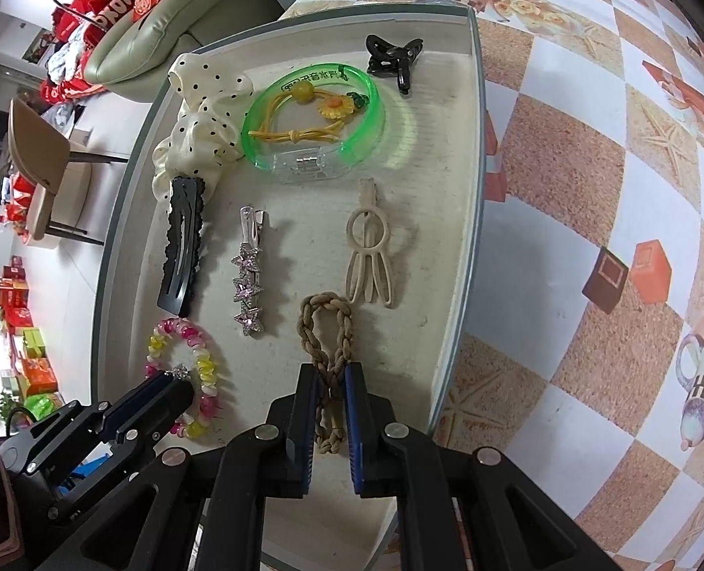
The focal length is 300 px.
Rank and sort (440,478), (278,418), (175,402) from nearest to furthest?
(440,478), (278,418), (175,402)

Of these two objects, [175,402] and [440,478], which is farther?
[175,402]

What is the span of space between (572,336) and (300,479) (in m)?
0.118

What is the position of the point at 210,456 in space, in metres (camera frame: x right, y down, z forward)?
(-0.037, 0.045, 0.065)

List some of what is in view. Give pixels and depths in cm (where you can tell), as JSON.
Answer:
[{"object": "checked tablecloth", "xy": [583, 208]}, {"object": "brown braided hair tie", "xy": [326, 316]}, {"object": "beige clip", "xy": [368, 252], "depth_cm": 12.9}, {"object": "shallow grey-rimmed tray", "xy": [477, 208], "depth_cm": 9.2}, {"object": "green bangle", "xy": [316, 109]}]

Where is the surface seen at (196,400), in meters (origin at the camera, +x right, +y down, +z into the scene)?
(-0.088, 0.066, 0.149)

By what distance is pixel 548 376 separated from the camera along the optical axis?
105 mm

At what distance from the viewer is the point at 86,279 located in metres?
1.183

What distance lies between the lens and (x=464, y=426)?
114 millimetres

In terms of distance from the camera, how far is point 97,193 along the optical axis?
1.244 m

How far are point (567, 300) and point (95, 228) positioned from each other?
1.866 metres

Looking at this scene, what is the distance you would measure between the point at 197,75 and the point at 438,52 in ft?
0.435

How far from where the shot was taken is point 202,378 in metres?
0.143

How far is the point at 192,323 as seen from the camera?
15.5cm

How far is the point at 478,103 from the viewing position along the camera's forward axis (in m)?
0.093

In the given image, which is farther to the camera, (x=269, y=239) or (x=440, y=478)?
(x=269, y=239)

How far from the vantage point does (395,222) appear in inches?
5.08

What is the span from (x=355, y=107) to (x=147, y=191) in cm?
15.3
